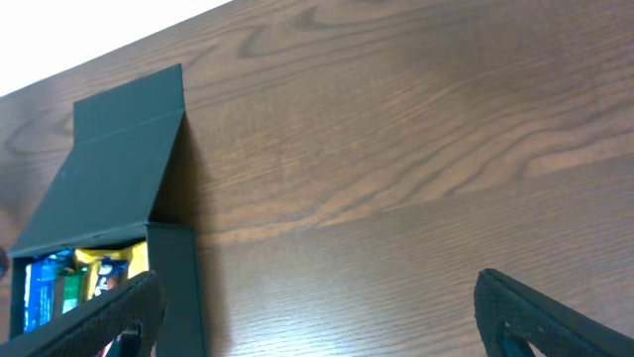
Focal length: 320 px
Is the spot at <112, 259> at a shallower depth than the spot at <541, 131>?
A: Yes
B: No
B

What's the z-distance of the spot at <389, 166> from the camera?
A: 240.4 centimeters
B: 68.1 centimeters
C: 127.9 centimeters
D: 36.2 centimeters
D

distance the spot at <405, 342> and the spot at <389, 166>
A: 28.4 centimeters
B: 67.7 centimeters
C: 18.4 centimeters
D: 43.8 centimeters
C

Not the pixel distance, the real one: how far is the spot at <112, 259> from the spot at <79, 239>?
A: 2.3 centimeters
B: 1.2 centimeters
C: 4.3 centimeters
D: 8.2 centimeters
C

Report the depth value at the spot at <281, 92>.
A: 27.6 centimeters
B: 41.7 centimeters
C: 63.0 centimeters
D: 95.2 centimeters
B

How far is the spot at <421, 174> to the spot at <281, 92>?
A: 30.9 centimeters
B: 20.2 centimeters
B

